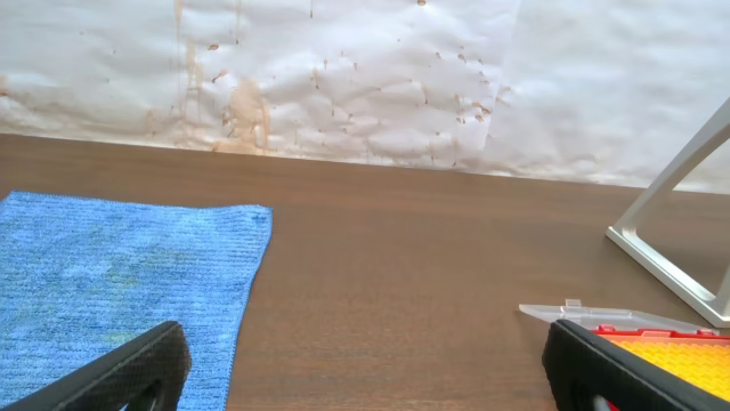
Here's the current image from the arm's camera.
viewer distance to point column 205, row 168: 54.3 cm.
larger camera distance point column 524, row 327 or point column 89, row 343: Point column 524, row 327.
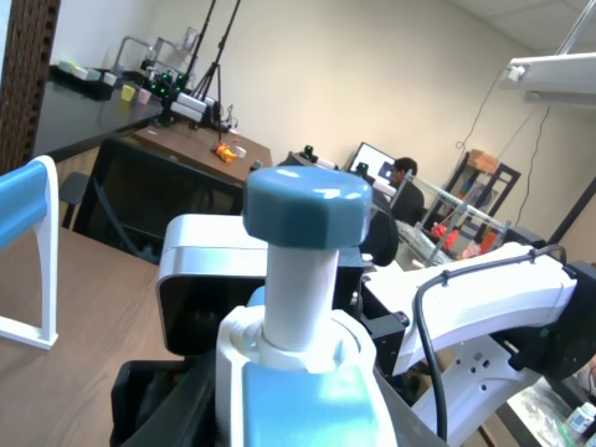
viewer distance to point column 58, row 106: 203.0 cm.
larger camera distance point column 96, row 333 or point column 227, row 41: Point column 227, row 41.
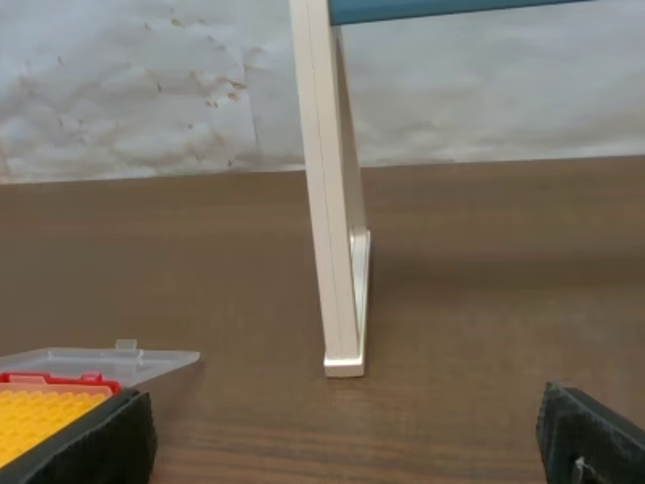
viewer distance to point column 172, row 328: 41.8 cm.
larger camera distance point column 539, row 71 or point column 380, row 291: Point column 539, row 71.
